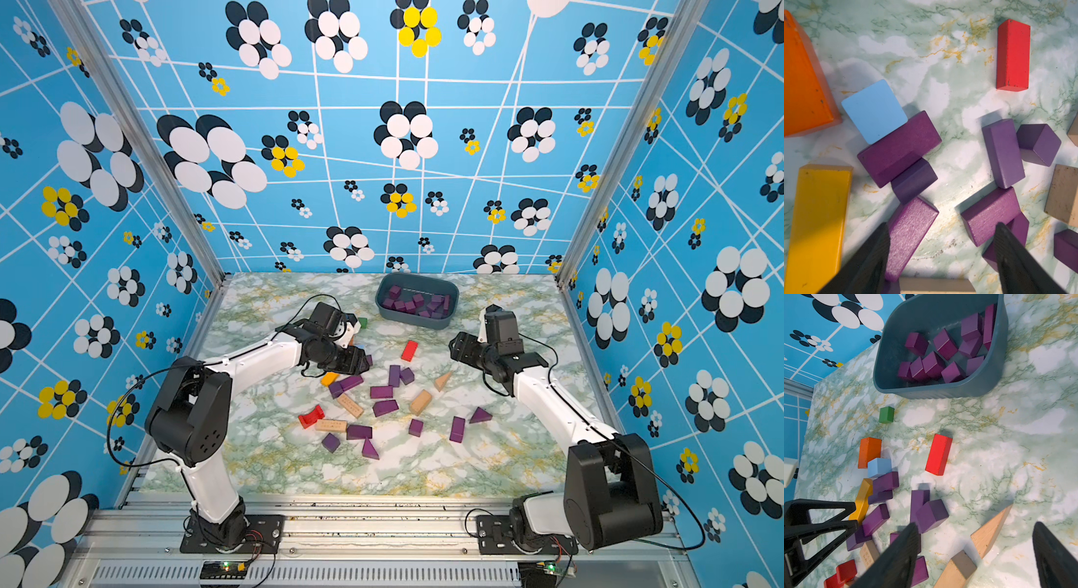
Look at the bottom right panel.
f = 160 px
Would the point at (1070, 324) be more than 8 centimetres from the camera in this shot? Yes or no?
Yes.
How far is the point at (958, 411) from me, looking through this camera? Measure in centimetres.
27.5 centimetres.
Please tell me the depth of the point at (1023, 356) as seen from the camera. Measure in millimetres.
215 millimetres.
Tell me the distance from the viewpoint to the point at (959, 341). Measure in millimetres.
294 millimetres.
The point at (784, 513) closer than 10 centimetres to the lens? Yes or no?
No.
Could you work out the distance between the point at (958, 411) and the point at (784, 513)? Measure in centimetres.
28.6 centimetres.
